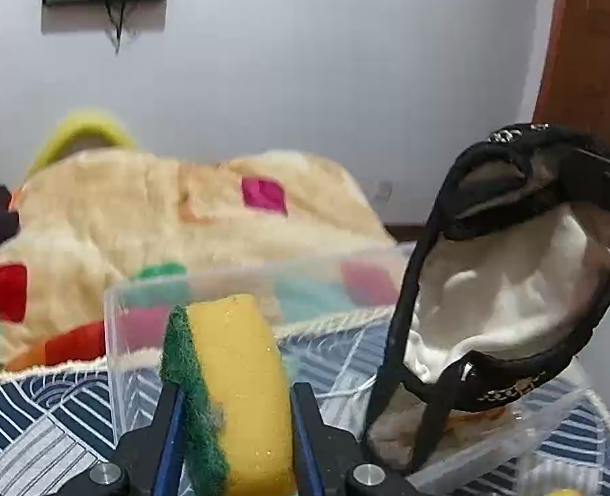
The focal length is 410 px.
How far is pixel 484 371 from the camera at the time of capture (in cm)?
14.4

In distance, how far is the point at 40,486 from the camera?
167mm

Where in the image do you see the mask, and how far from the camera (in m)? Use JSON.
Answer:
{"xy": [508, 289], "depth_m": 0.156}

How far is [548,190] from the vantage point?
5.81 inches

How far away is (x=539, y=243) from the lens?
15.1 cm

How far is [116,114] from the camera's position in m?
1.254

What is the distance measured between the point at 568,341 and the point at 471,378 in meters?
0.046

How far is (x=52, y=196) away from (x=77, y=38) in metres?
0.819

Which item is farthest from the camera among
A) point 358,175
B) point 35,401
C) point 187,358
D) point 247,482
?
point 358,175

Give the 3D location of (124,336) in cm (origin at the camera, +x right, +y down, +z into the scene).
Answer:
(-9.6, 4.7, 20.4)

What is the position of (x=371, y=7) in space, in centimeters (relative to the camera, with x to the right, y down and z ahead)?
(29.6, -95.2, 142.9)

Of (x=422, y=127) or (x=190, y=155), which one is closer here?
(x=190, y=155)

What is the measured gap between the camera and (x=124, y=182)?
0.643m

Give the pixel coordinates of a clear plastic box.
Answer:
[132,322]

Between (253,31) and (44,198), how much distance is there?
1.026m

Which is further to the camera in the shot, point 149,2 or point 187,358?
point 149,2

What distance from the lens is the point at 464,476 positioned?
0.638ft

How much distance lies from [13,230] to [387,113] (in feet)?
5.022

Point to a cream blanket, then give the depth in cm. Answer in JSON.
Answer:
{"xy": [172, 221], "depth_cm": 61.5}

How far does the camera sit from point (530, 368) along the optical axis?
0.141 meters
